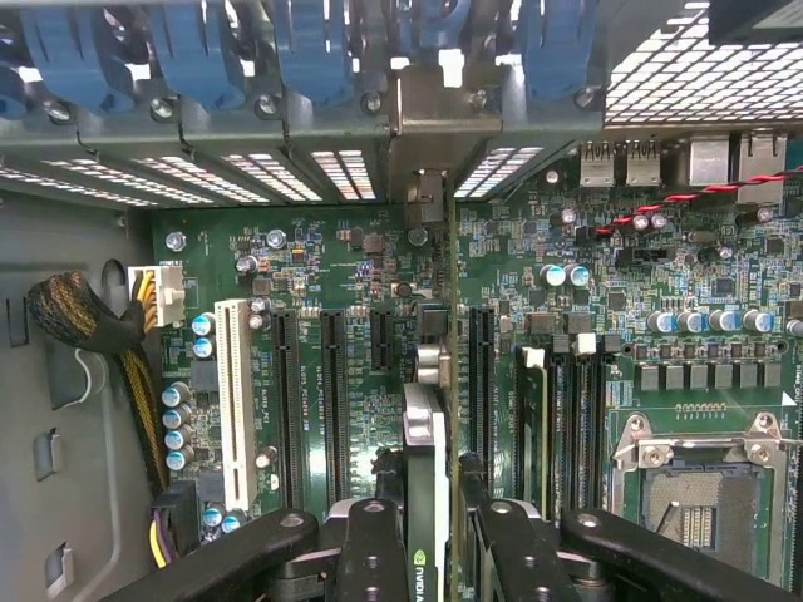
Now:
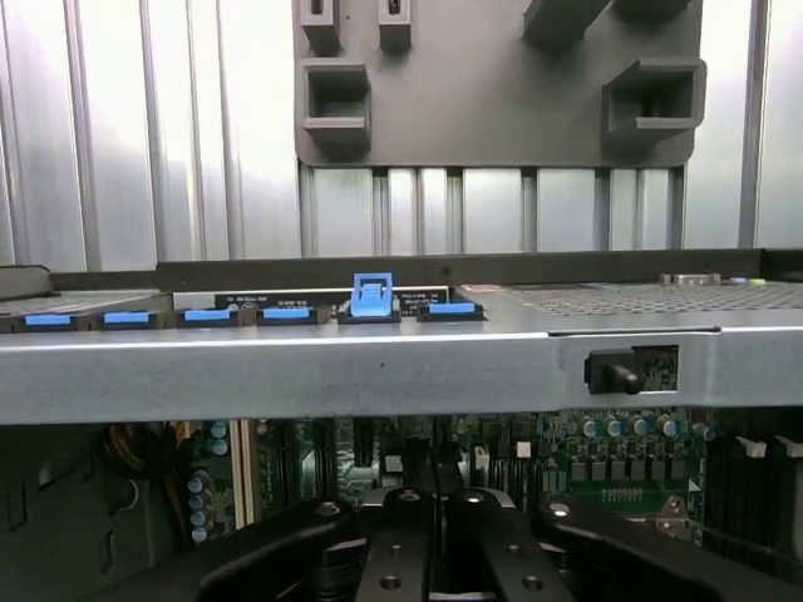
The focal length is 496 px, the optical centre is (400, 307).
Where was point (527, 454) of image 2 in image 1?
[591, 349]
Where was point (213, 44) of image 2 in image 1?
out of view
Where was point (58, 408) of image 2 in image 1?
out of view
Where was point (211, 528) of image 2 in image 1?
[191, 455]
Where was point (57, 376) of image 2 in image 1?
out of view
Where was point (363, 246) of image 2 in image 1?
hidden
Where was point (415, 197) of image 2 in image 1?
hidden
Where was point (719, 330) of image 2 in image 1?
out of view
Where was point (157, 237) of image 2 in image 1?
hidden
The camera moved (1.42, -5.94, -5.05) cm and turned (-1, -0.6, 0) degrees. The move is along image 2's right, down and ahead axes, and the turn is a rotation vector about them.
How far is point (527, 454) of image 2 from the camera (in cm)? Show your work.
Same point in image 1: (591, 349)
Lens distortion: small
Without the rotation = (591, 349) rotated by (1, 0.6, 0) degrees = (597, 340)
Parallax in y = 340 - 454 = -114 px
Pixels from centre = 340 - 307 = 33 px
Depth = (focal length × move down - pixels from centre × move ahead) / parallax = (496 × (-5.94) - 33 × (-5.05)) / (-114) = (-2946.24 - (-166.65)) / (-114) = -2779.59 / (-114) = 24.4 cm
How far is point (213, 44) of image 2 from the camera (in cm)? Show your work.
Same point in image 1: out of view, so can't triangulate
Depth ≈ 25.9 cm
